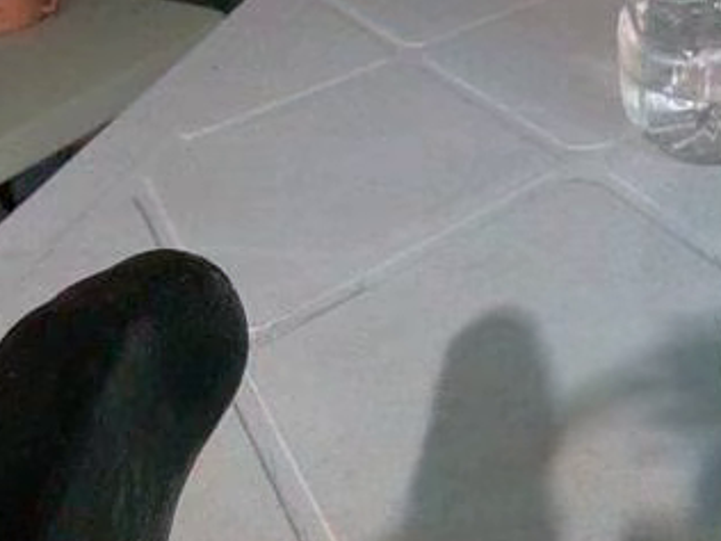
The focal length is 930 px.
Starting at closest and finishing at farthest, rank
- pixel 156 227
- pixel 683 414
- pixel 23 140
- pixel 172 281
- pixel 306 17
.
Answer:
pixel 172 281 → pixel 683 414 → pixel 156 227 → pixel 306 17 → pixel 23 140

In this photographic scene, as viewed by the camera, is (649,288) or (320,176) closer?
(649,288)

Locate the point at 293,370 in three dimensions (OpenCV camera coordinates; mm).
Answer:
(-14, 21, 201)

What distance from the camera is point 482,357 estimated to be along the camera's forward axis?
0.634 feet

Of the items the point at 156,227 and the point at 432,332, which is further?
the point at 156,227

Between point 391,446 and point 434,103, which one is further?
point 434,103

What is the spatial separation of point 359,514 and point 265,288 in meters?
0.076

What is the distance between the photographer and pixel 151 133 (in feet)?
1.039

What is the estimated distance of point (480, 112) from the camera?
0.933 feet

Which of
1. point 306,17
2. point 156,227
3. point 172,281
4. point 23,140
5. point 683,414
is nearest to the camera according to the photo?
point 172,281

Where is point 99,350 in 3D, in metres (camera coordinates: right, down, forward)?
(-0.021, 0.006, 0.077)

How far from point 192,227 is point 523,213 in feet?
0.296

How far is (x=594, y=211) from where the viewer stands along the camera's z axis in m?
0.229

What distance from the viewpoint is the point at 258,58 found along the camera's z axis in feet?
1.173

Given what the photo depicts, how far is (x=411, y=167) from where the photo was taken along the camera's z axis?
10.36 inches

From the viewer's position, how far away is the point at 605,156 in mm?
250

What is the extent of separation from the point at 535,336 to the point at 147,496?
0.412 feet

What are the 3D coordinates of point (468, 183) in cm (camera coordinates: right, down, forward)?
(3.0, -2.4, 25.0)

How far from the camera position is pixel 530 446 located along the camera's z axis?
0.562 feet

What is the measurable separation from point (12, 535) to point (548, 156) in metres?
0.213

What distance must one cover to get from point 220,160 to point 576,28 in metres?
0.137

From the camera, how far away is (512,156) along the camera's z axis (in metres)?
0.259
